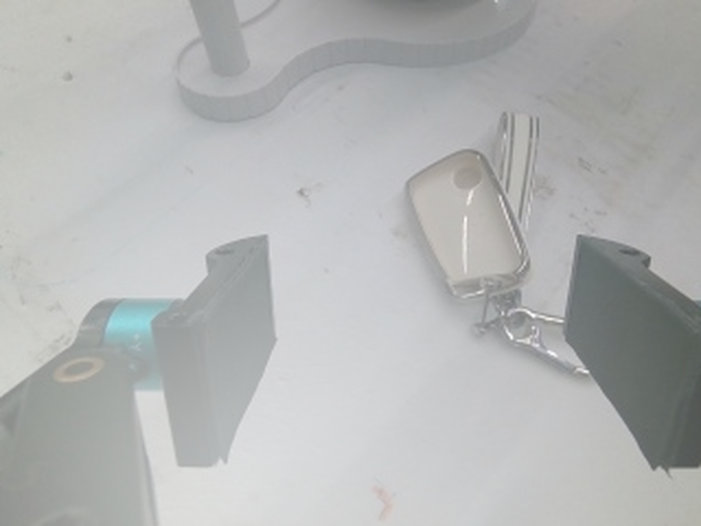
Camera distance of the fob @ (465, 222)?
about 199 millimeters
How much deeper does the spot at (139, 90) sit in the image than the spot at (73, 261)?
about 53 millimeters
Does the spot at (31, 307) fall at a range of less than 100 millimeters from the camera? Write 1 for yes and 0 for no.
0
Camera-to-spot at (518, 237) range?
about 187 millimeters
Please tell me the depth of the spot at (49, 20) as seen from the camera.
about 295 millimeters
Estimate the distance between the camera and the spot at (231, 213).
about 225 millimeters
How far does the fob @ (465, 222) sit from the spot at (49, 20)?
about 280 millimeters
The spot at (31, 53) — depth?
about 280 millimeters
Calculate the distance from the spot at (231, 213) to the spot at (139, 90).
about 101 millimeters
